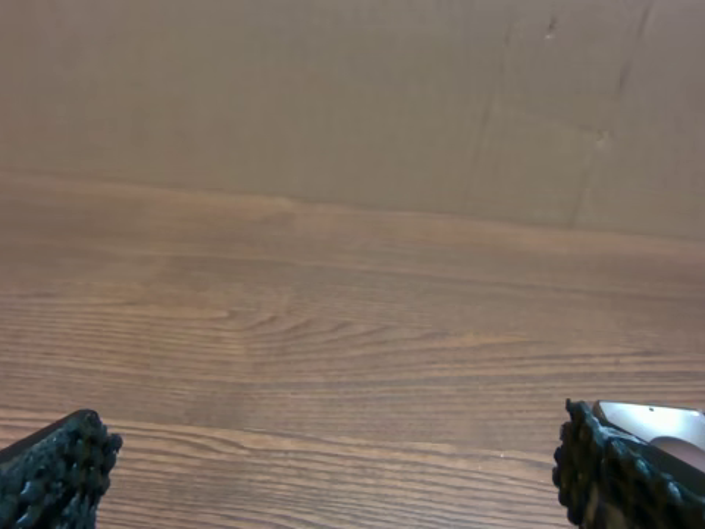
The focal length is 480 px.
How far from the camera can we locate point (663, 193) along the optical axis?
62.5cm

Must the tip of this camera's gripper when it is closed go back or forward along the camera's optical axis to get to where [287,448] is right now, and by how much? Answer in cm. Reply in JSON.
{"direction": "forward", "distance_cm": 19.6}

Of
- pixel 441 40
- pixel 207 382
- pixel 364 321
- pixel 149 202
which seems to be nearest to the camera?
pixel 207 382

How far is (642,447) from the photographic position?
0.252 ft

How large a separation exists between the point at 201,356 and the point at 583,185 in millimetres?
519

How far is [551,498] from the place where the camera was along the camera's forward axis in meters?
0.28

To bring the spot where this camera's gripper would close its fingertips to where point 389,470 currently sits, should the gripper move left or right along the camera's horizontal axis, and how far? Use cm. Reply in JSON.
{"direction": "right", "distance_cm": 2.6}

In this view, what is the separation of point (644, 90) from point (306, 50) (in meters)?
0.40

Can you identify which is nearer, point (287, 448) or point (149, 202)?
point (287, 448)

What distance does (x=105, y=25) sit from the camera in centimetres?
52.9

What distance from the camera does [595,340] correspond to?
0.42 meters

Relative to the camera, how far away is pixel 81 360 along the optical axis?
334 millimetres

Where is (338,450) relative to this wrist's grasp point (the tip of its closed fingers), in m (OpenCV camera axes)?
(-0.005, 0.081, 0.200)

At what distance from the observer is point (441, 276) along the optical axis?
0.49 meters

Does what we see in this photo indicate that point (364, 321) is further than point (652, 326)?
No

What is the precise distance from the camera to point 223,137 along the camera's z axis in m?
0.59

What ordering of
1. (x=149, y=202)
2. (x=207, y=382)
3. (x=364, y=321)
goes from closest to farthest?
(x=207, y=382) < (x=364, y=321) < (x=149, y=202)

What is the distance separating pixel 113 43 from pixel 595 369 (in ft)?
1.97

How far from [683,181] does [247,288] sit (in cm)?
56.5

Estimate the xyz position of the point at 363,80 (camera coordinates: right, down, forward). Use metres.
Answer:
(0.012, -0.215, 0.558)

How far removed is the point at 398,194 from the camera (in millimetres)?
627

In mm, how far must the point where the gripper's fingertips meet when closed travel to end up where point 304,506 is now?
194

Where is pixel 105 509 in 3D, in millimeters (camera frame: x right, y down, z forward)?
(-130, 129, 245)

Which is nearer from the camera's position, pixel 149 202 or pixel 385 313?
pixel 385 313

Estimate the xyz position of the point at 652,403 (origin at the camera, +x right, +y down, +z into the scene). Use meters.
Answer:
(0.226, 0.104, 0.362)

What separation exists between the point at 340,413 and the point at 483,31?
444 mm

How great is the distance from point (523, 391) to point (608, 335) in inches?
5.13
